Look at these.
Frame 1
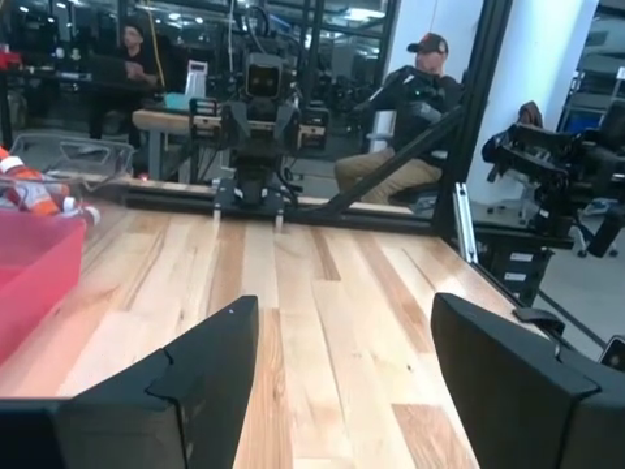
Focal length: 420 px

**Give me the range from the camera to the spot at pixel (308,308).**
49.4 cm

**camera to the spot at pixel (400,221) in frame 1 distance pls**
81.1 cm

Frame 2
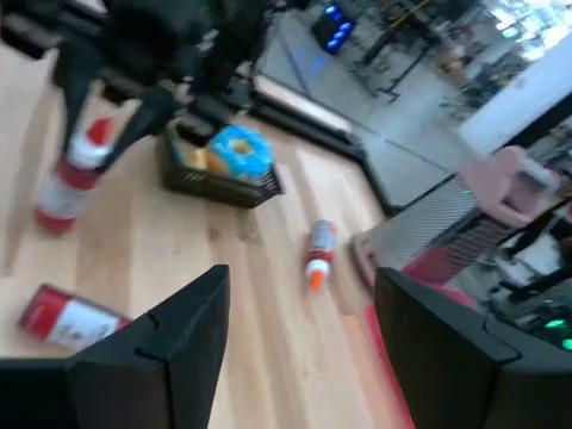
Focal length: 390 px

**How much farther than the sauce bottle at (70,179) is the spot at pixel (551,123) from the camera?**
374.9 cm

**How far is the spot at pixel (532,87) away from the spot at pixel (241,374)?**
450.8 cm

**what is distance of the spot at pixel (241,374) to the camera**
35.3 cm

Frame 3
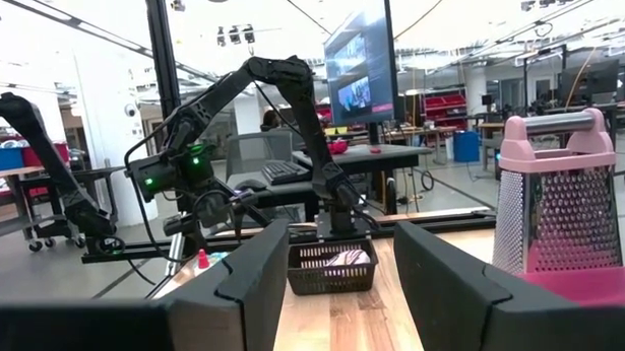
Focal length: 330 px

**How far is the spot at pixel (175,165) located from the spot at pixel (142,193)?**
7.0 cm

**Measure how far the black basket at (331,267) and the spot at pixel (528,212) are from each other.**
28.4 cm

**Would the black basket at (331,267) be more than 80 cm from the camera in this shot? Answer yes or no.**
no

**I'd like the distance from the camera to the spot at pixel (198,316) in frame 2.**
7.5 cm

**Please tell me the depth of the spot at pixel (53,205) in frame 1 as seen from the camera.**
53.0 cm

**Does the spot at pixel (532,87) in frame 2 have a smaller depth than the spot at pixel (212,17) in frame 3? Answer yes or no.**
yes

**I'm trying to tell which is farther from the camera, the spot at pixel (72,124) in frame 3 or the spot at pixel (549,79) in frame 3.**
the spot at pixel (549,79) in frame 3

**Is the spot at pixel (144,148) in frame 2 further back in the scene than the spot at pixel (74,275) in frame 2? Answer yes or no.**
yes

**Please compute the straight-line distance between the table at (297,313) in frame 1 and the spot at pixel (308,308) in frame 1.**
2.0 cm

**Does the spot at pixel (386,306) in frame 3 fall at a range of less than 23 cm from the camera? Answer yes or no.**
no

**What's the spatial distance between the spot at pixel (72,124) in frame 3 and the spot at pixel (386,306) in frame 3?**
448.1 cm

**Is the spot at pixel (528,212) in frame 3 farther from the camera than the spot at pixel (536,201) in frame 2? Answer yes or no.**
no

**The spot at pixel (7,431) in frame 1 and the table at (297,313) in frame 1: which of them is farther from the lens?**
the table at (297,313) in frame 1

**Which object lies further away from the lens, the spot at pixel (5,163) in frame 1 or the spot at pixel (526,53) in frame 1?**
the spot at pixel (526,53) in frame 1

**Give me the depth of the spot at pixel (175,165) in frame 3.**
58.2 cm

